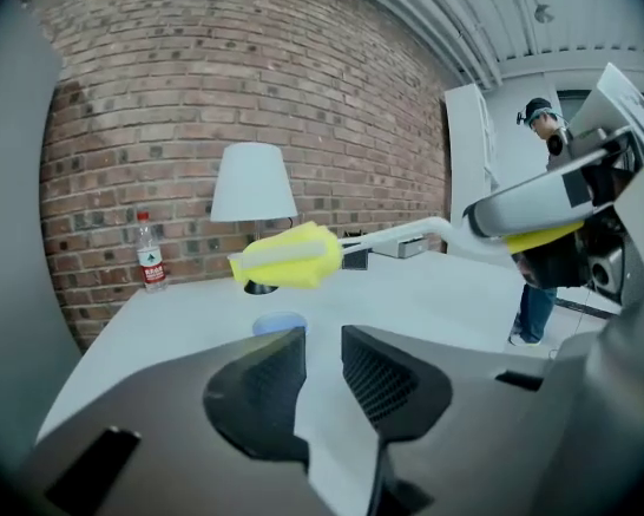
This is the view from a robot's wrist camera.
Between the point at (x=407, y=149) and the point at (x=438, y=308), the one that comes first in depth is the point at (x=438, y=308).
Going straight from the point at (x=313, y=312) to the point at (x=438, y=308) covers 279 millimetres.
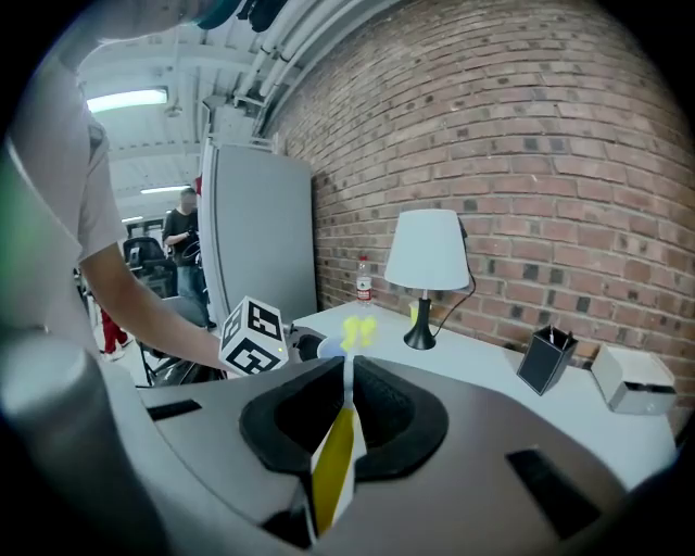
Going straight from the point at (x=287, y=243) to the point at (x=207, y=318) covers 649 millimetres.
